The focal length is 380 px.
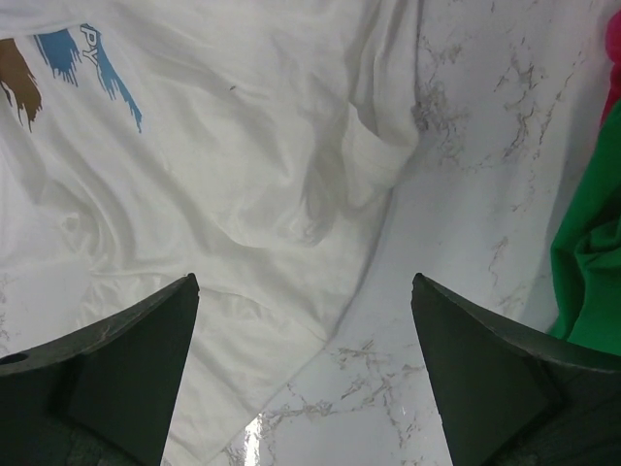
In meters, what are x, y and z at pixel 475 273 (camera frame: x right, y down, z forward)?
(0.095, 0.022, 0.215)

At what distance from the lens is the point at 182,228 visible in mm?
260

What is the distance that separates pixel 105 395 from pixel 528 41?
0.715ft

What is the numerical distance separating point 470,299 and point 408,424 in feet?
0.334

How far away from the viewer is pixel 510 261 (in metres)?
0.208

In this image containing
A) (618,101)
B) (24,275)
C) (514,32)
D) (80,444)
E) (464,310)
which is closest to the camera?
(80,444)

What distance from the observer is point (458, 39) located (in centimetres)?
18.6

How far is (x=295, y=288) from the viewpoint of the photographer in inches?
9.48

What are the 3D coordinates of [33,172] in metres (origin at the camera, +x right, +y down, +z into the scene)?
(-0.209, -0.047, 0.285)

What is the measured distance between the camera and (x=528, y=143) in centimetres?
19.0

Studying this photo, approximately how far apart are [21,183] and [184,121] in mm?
162

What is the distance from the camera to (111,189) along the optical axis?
0.881 ft

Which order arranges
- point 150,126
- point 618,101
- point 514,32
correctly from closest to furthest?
1. point 618,101
2. point 514,32
3. point 150,126

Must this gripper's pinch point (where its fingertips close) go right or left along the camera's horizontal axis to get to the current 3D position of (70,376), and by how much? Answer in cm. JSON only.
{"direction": "left", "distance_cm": 4.2}

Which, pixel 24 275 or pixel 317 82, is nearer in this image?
pixel 317 82

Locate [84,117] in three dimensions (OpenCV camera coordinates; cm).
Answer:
(-15.3, -7.9, 25.7)

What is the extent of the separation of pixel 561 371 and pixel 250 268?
20.2 centimetres

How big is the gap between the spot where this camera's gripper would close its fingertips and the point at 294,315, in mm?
103

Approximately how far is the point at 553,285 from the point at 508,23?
13.6 cm

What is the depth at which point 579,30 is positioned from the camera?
0.172 metres

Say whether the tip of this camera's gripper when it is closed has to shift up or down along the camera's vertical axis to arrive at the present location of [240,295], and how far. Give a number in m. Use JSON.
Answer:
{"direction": "down", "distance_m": 0.021}

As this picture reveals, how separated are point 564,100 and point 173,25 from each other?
216 millimetres

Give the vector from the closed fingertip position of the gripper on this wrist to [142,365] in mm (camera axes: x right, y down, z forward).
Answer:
(-42, 14, -49)

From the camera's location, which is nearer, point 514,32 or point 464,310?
point 464,310

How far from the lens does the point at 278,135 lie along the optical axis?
217 millimetres

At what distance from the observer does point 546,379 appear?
0.066m

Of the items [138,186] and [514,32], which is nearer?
[514,32]
